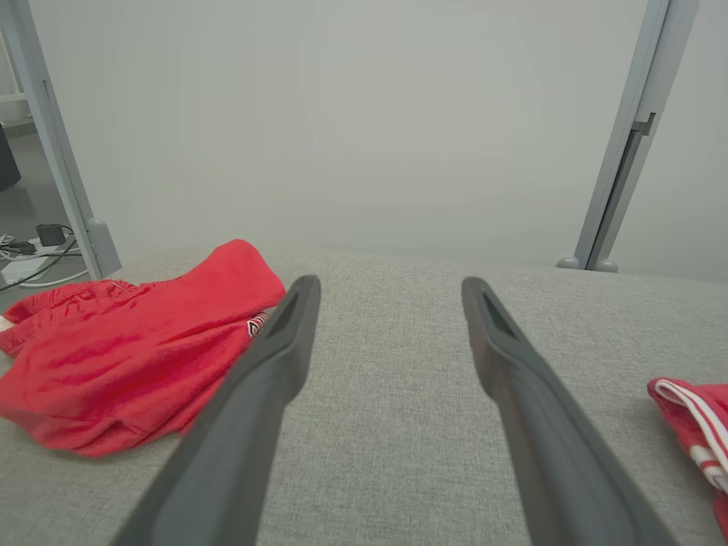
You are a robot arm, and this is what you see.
* **the surface at (331, 380) depth (from camera) (m):** 0.253
* **range to the surface at (60, 366) (m):** 0.219
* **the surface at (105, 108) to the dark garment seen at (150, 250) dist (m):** Not found
